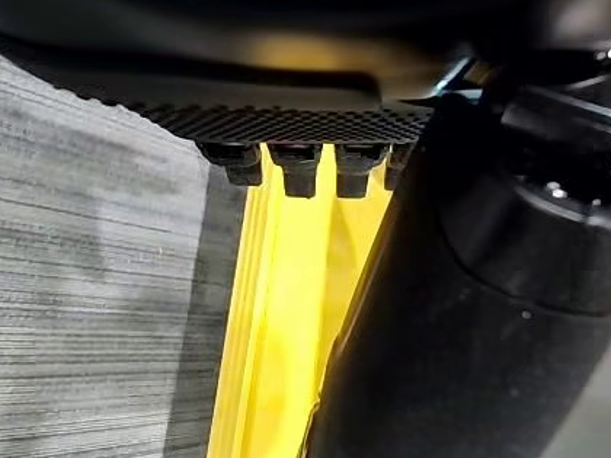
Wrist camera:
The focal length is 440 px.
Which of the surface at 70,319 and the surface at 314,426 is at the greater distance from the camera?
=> the surface at 70,319
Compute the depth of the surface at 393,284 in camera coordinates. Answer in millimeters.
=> 69 mm
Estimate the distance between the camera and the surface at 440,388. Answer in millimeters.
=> 69 mm
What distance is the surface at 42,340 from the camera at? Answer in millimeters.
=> 509 mm
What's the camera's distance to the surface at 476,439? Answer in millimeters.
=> 71 mm
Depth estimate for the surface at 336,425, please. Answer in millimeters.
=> 82 mm
